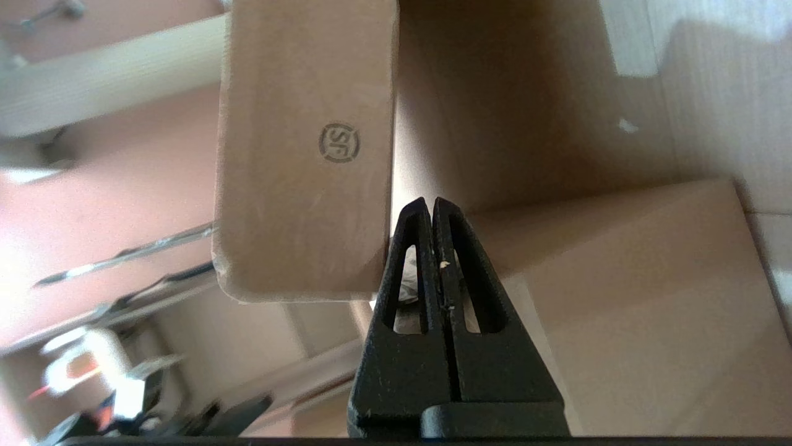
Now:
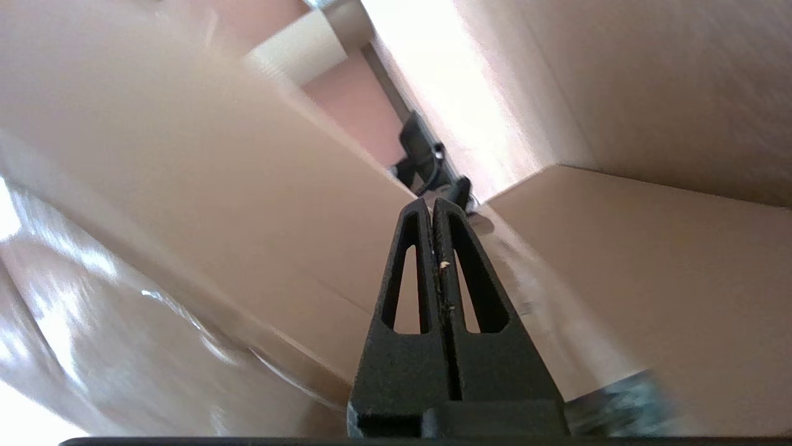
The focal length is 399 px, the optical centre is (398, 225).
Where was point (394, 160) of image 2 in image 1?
hidden
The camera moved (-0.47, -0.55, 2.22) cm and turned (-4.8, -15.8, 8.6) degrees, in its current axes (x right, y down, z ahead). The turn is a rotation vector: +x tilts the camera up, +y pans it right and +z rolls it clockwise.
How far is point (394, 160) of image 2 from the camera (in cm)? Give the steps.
In image 1: hidden, so can't triangulate
Estimated depth ≈ 146.0 cm
